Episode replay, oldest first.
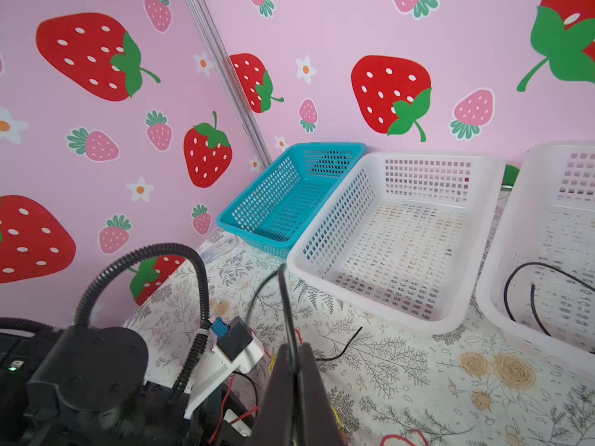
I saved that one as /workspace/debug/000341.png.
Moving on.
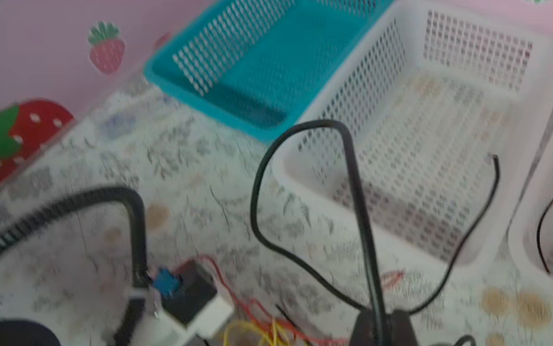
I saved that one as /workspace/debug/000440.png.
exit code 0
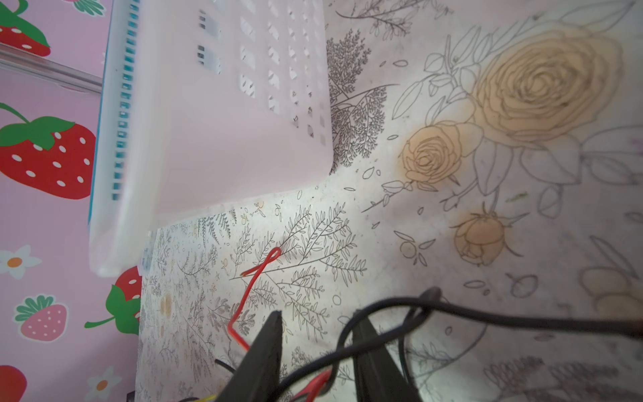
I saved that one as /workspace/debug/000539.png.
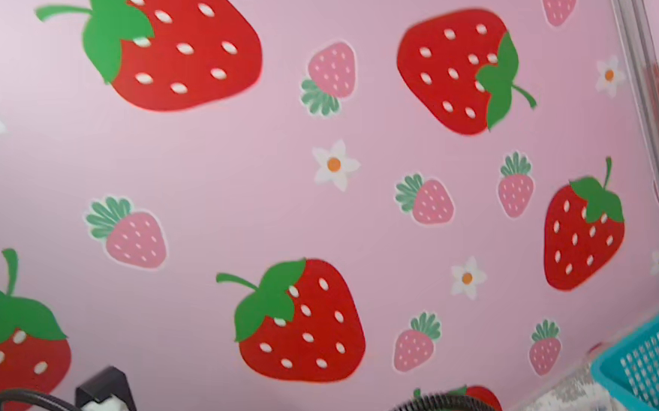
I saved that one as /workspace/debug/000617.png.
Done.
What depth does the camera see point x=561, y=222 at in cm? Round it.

77

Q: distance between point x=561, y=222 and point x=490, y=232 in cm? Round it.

13

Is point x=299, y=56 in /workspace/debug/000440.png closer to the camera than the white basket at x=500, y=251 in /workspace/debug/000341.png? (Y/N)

N

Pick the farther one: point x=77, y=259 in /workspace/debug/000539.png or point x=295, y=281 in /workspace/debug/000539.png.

point x=77, y=259 in /workspace/debug/000539.png

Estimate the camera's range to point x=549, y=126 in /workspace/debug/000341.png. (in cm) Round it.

44

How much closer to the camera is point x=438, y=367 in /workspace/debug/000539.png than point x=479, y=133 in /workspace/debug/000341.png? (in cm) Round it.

41

